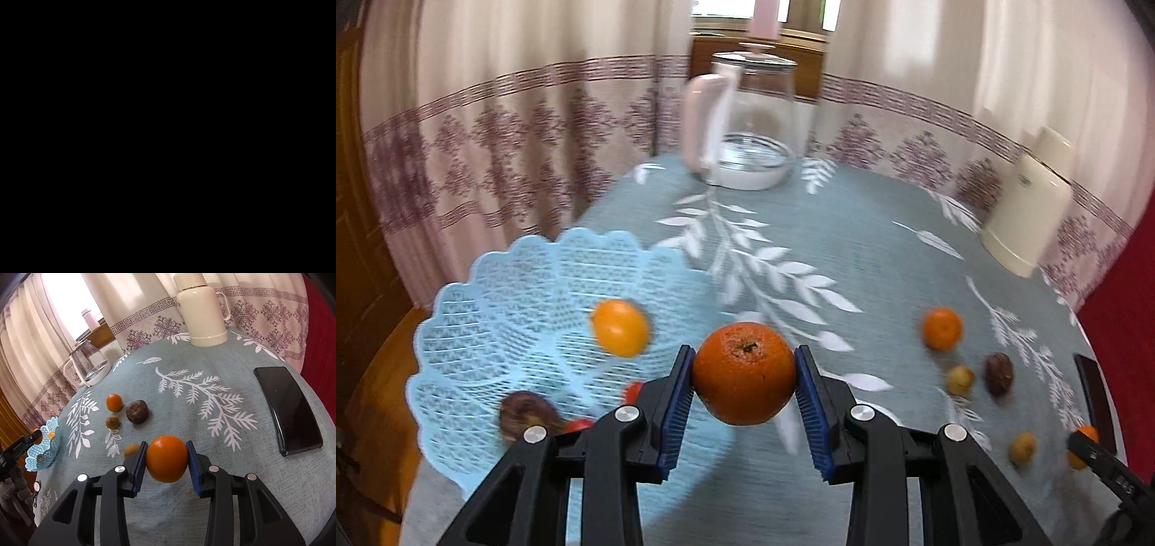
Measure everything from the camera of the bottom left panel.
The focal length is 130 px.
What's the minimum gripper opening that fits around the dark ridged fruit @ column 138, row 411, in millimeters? 39
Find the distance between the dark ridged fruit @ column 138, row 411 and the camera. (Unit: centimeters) 21
